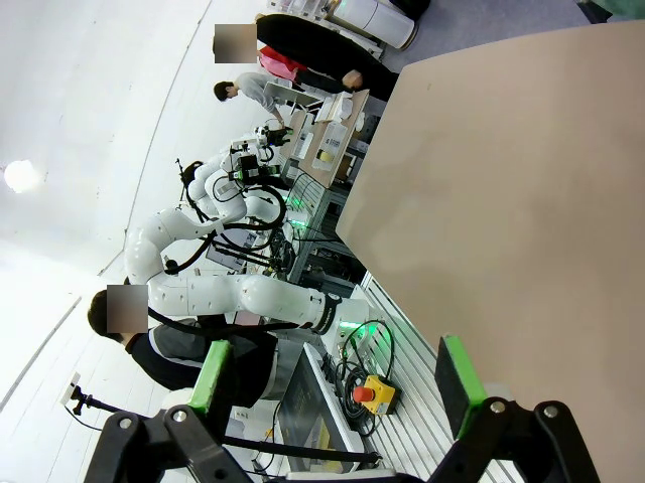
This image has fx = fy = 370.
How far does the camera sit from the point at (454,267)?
about 0.59 metres
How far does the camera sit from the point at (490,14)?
about 2.13 metres
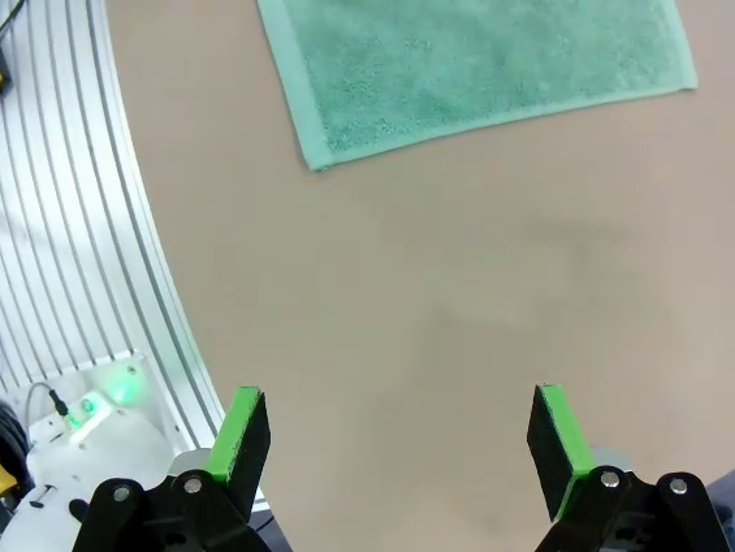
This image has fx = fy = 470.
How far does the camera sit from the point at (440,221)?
about 0.33 metres
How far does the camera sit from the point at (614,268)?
about 0.34 metres
